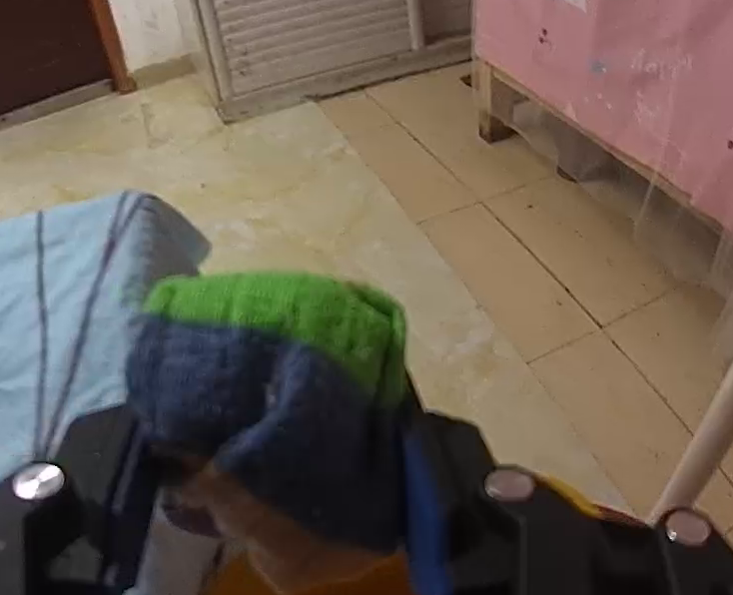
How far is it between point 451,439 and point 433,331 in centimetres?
115.9

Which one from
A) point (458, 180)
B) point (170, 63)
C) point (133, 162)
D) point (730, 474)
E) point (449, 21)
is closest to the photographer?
point (730, 474)

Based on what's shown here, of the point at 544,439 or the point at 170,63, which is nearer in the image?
the point at 544,439

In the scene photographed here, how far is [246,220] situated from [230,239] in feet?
0.265

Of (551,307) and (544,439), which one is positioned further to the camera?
(551,307)

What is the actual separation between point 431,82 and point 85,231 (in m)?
1.951

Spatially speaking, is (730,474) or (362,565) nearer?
(362,565)

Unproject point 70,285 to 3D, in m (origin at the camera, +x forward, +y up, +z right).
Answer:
(0.264, 0.004, -0.137)

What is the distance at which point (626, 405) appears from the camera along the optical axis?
1061 millimetres

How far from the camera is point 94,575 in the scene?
6.5 cm

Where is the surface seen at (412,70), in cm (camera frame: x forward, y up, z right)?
(212.2, 81.4, 18.4)

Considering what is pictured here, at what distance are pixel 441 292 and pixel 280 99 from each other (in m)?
1.053

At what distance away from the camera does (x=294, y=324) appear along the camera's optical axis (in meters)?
0.094

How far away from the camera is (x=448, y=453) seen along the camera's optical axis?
0.297ft

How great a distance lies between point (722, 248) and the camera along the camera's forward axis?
1022 mm

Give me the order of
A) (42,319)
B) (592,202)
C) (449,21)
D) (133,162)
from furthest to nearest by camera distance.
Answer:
1. (449,21)
2. (133,162)
3. (592,202)
4. (42,319)

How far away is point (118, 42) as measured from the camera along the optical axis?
220.2 cm

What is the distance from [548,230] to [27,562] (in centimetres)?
146.9

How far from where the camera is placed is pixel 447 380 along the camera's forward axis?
115.1cm

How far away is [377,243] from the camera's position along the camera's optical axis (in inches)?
57.57

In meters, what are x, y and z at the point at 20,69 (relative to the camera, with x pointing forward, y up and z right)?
(2.135, 0.934, -1.426)

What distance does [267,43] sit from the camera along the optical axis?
187.7cm

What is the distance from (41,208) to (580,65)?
1.608 m
